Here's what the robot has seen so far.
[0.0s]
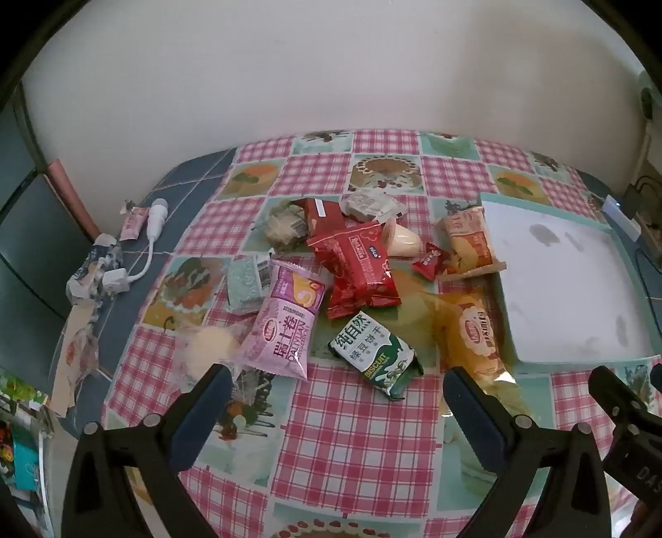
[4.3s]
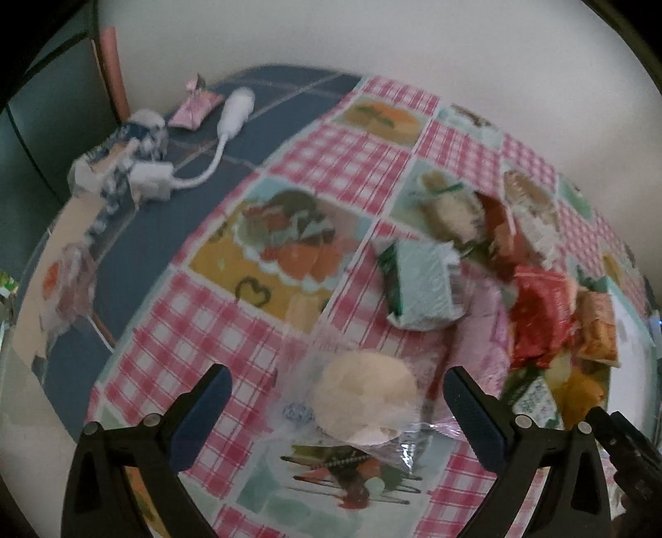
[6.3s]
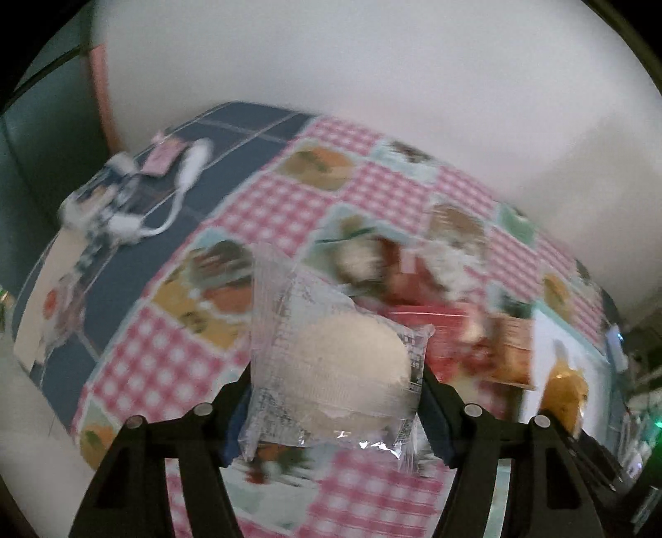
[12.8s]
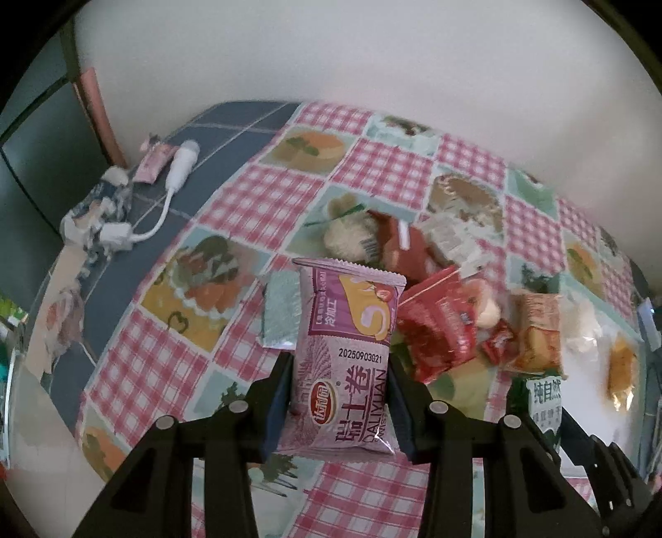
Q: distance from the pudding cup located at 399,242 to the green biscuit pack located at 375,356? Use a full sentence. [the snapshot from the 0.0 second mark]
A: The Euclidean distance from the pudding cup located at 399,242 to the green biscuit pack located at 375,356 measures 12.1 cm.
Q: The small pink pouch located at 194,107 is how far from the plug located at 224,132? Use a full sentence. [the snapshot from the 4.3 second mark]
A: The estimated distance from the small pink pouch located at 194,107 to the plug located at 224,132 is 9.3 cm.
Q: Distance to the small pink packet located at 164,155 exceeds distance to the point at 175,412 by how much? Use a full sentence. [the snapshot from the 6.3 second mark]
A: Relative to the point at 175,412, the small pink packet located at 164,155 is further back by 12.2 cm.
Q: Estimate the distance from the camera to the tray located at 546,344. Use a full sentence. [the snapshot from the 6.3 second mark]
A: From the look of it, the tray located at 546,344 is 29.6 cm from the camera.
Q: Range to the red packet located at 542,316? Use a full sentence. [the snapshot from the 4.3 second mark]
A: The range from the camera to the red packet located at 542,316 is 15.2 cm.
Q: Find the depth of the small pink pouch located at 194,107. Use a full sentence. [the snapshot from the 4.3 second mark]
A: In camera coordinates, the small pink pouch located at 194,107 has a depth of 24.4 cm.
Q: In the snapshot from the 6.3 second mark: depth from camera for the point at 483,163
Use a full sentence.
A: The range from the camera to the point at 483,163 is 41.2 cm.
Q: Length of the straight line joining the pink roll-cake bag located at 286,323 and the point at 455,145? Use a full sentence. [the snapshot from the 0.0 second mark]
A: A string stretched from the pink roll-cake bag located at 286,323 to the point at 455,145 would measure 45.2 cm.
